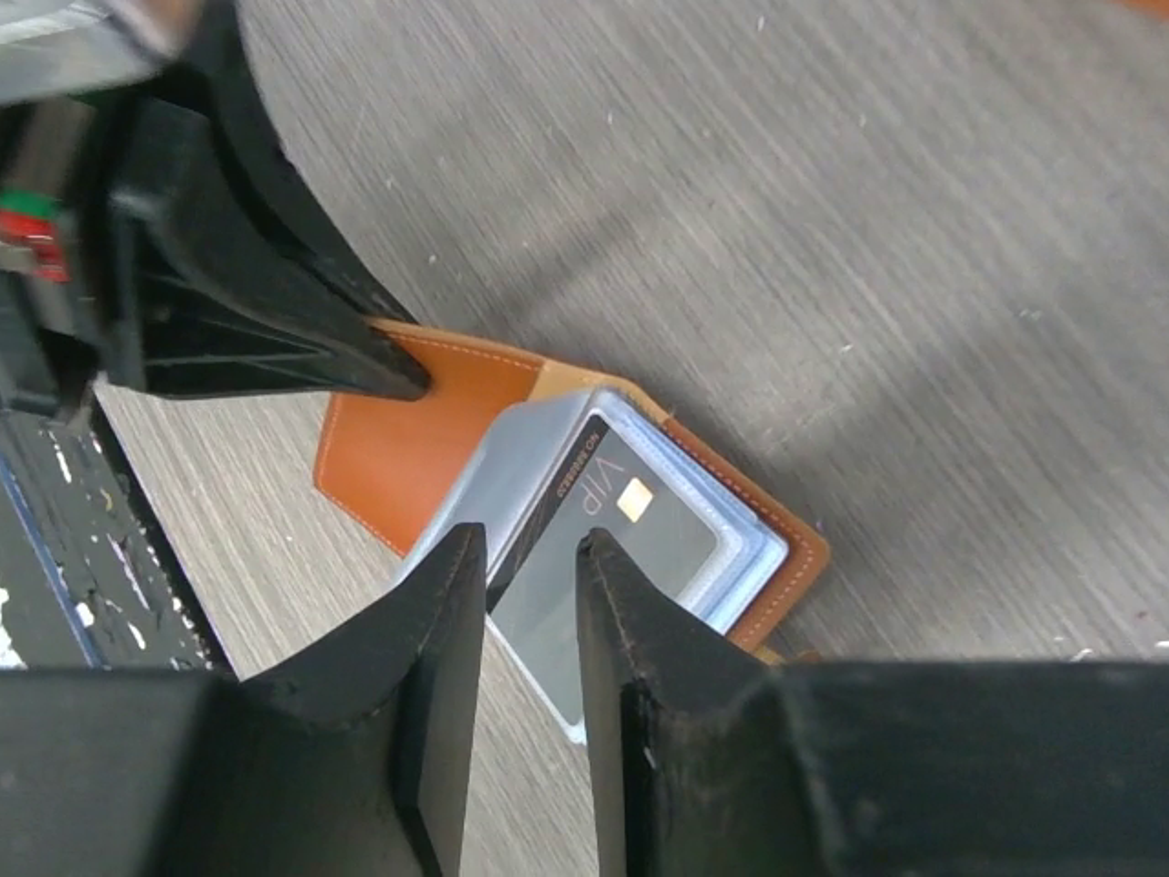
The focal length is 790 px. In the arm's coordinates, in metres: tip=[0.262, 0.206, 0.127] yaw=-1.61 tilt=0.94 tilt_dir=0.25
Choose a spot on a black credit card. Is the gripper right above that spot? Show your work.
Black credit card: at (607, 492)
Where the gripper would land: (630, 516)
Gap right in the image ≈ -0.007 m
Gap up in the image ≈ 0.007 m
Image right, in the arm's axes = (cos(yaw), sin(yaw)) = (cos(-1.61), sin(-1.61)) = (-0.039, -0.999)
Image up, in the arm's axes = (-sin(yaw), cos(yaw)) = (0.999, -0.039)
Move = gap right × image right + gap up × image up = -0.007 × (-0.039, -0.999) + 0.007 × (0.999, -0.039) = (0.007, 0.007) m
Target = tip + move = (0.262, 0.206) + (0.007, 0.007) = (0.269, 0.213) m
Distance to move = √(0.007² + 0.007²) = 0.010 m
Lined up (within 0.02 m)? 0.010 < 0.02, so yes
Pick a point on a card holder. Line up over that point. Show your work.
Card holder: at (399, 446)
Where the gripper would land: (630, 516)
Gap right in the image ≈ -0.081 m
Gap up in the image ≈ 0.020 m
Image right, in the arm's axes = (cos(yaw), sin(yaw)) = (cos(-1.61), sin(-1.61)) = (-0.039, -0.999)
Image up, in the arm's axes = (-sin(yaw), cos(yaw)) = (0.999, -0.039)
Move = gap right × image right + gap up × image up = -0.081 × (-0.039, -0.999) + 0.020 × (0.999, -0.039) = (0.023, 0.080) m
Target = tip + move = (0.262, 0.206) + (0.023, 0.080) = (0.285, 0.286) m
Distance to move = √(0.023² + 0.080²) = 0.083 m
Lined up before the move (within 0.02 m)? 0.083 ≥ 0.02, so no
